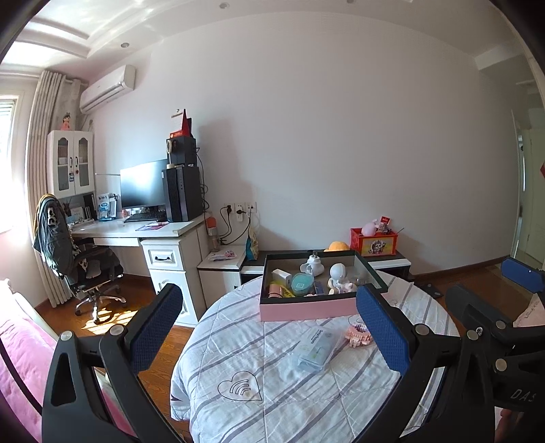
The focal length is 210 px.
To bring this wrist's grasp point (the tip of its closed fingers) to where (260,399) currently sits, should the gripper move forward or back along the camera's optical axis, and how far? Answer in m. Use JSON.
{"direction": "forward", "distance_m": 0.091}

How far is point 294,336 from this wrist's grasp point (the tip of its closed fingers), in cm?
29.2

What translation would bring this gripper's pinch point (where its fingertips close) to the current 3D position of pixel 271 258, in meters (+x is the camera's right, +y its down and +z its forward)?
(0.012, 0.066, 0.493)

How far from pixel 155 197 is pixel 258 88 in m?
1.186

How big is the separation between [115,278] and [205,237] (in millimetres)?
911

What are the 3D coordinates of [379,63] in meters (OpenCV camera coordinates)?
(0.966, -1.388, 1.215)

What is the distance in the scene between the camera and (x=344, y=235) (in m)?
1.585

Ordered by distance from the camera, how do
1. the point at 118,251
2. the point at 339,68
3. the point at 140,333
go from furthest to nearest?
the point at 118,251 → the point at 339,68 → the point at 140,333

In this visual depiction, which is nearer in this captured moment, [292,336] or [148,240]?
[292,336]

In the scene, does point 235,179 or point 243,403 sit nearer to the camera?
point 243,403

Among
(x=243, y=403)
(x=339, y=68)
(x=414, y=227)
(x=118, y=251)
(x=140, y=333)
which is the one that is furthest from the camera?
(x=118, y=251)

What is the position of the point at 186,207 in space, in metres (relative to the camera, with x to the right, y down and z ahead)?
(-0.533, -0.110, 1.315)

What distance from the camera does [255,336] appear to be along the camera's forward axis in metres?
0.361

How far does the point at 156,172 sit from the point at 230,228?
757 mm

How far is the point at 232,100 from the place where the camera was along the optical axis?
56.70 inches

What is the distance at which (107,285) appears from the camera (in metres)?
1.535

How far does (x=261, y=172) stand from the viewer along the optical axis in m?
1.545

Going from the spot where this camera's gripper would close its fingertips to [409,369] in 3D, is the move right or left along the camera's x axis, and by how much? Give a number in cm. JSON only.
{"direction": "right", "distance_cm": 4.6}

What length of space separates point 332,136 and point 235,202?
90.9 cm

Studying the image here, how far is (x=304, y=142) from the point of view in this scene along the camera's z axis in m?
1.465

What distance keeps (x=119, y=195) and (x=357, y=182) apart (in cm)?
219.9

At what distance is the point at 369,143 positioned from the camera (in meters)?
1.410

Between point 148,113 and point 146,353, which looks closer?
point 146,353

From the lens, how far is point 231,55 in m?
1.340

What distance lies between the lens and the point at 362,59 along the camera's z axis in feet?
4.038

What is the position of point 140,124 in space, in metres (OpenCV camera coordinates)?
(-1.196, -0.939, 1.550)

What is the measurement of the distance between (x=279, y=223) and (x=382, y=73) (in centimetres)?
159.6
